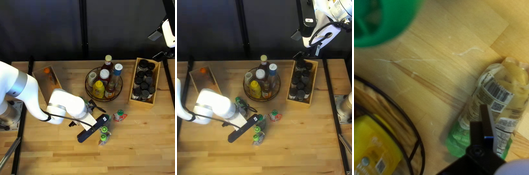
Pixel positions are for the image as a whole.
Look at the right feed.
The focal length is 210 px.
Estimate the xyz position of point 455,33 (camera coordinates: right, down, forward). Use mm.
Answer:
(14, -53, 209)

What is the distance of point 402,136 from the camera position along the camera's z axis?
250 mm

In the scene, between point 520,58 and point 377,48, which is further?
point 377,48

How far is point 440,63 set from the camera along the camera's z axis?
0.743 feet

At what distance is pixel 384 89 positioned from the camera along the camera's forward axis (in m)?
0.259

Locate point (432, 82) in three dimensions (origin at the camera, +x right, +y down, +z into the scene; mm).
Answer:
(-10, -6, 239)

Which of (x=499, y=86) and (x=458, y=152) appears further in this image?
(x=458, y=152)

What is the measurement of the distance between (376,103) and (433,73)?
0.071 meters

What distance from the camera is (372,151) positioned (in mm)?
213

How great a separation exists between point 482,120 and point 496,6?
0.116 metres

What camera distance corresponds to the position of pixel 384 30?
5.4 cm

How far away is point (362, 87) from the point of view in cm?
23.7

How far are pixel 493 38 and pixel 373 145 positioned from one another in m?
0.160

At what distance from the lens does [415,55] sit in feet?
0.754

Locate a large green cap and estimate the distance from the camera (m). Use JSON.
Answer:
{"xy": [405, 7], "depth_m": 0.052}

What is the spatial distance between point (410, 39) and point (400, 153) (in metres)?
0.131

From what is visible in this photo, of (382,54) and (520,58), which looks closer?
(520,58)

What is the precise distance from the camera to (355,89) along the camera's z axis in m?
0.235
